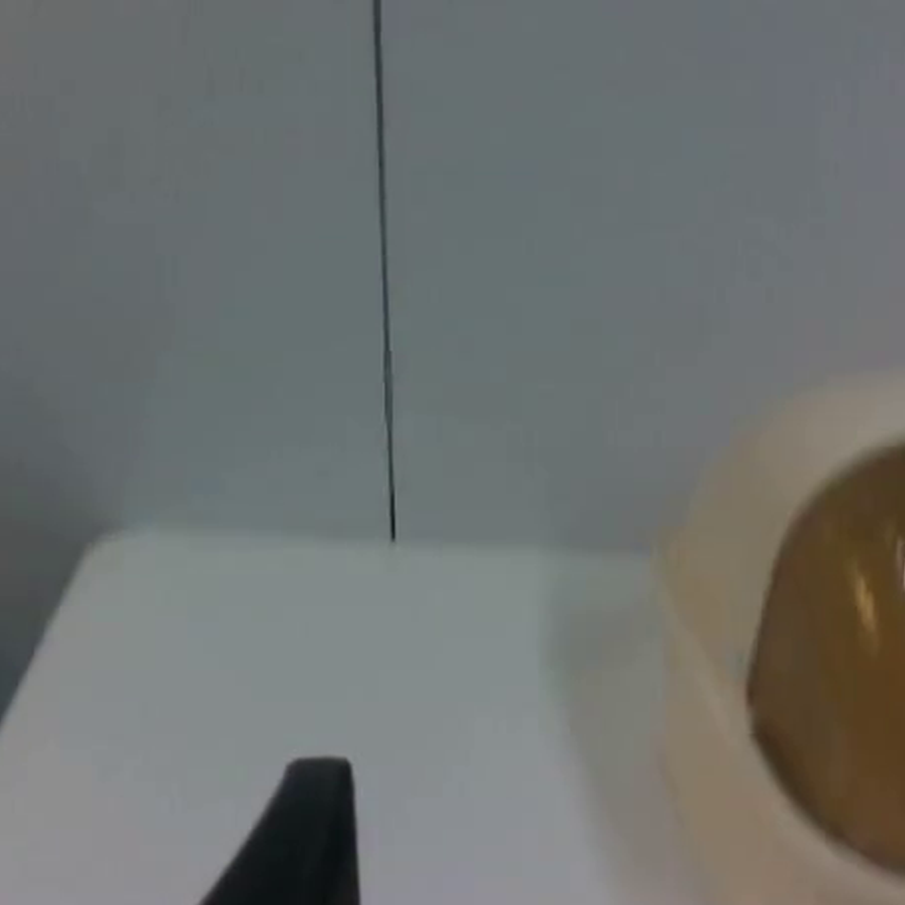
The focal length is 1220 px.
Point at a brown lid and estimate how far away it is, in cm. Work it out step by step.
Location: (882, 692)
Edges: (882, 455), (882, 864)
Apparent size = 864 − 455 = 409 px
Real size ≈ 15.9 cm
Distance from the camera = focal length × real size ÷ apparent size = 1220 × 15.9 ÷ 409 = 47.4 cm
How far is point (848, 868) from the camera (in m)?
0.473
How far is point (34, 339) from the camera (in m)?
0.785
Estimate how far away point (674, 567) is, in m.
0.602
